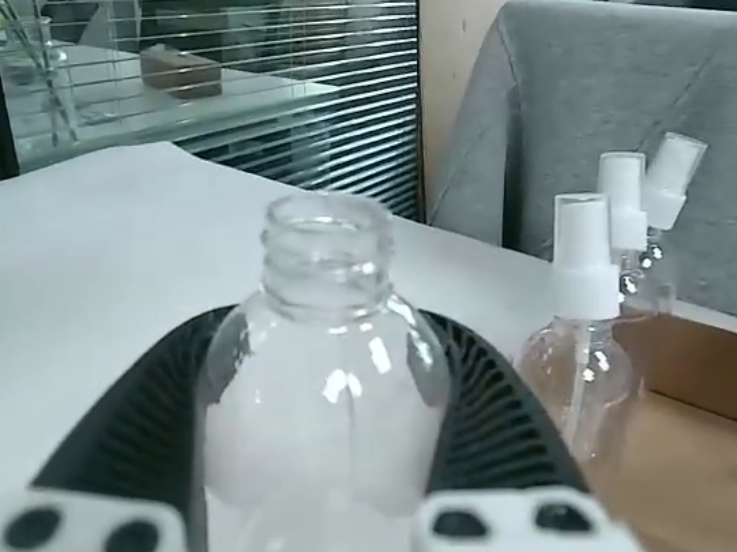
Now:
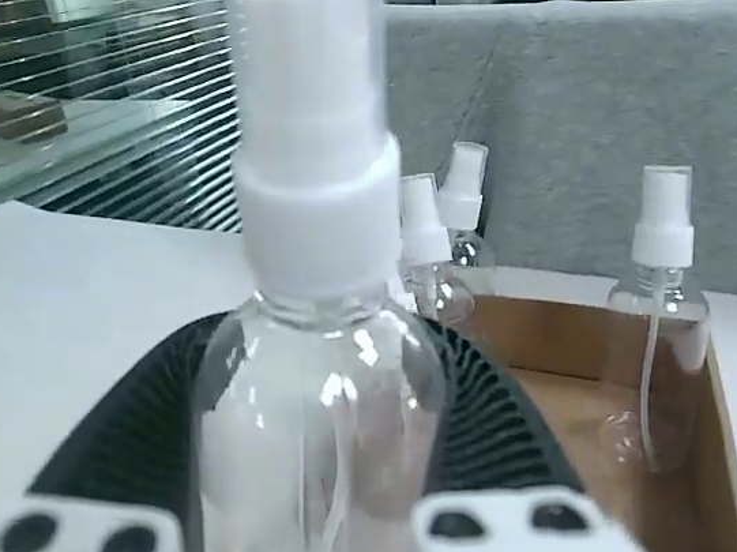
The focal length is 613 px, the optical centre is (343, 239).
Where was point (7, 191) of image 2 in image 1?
[157, 136]
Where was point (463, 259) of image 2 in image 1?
[647, 261]
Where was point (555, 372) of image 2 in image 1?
[718, 415]
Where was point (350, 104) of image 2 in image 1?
moved
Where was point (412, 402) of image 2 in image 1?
moved
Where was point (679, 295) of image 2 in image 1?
out of view
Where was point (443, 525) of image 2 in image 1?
on the gripper
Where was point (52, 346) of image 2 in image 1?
[188, 277]
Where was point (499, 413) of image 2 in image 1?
on the gripper
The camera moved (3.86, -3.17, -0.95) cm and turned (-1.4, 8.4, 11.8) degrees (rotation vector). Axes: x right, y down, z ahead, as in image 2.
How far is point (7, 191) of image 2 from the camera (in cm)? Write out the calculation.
In image 1: (157, 136)
Lens distortion: small
Corrected for the turn = (157, 136) rotated by (1.4, -8.4, -11.8) degrees = (33, 166)
Parallax in x = 33 - 7 = 26 px
Pixels from centre = 33 - 343 = -310 px
Depth = (focal length * move right - pixels from centre * move ahead) / parallax = (613 * 3.86 - (-310) * (-0.95)) / 26 = (2366.18 - 294.5) / 26 = 2071.68 / 26 = 79.7 cm
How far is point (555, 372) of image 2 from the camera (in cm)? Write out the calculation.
In image 1: (718, 415)
Lens distortion: small
Corrected for the turn = (718, 415) rotated by (1.4, -8.4, -11.8) degrees = (626, 321)
Parallax in x = 626 - 555 = 71 px
Pixels from centre = 626 - 343 = 283 px
Depth = (focal length * move right - pixels from centre * move ahead) / parallax = (613 * 3.86 - 283 * (-0.95)) / 71 = (2366.18 - (-268.85)) / 71 = 2635.03 / 71 = 37.1 cm
